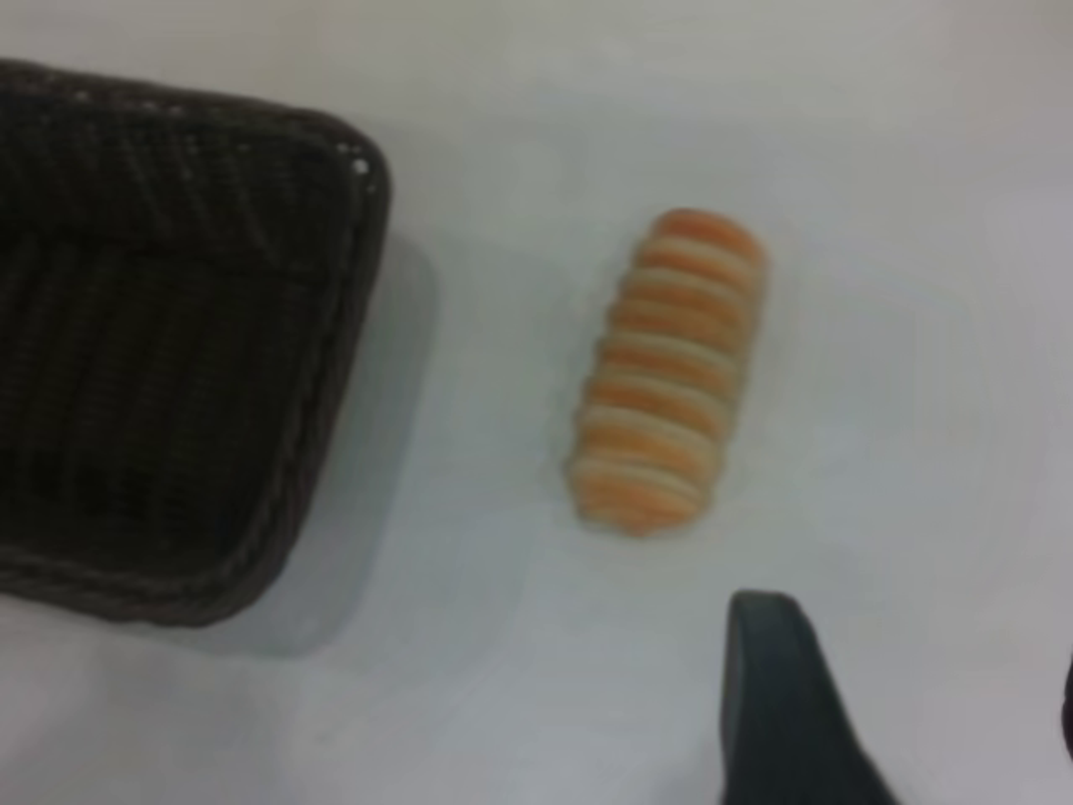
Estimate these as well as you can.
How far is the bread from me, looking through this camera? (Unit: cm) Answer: 40.9 centimetres
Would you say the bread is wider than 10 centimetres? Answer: no
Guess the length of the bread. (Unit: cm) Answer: 14.3 centimetres
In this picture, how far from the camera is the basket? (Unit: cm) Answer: 46.7 centimetres
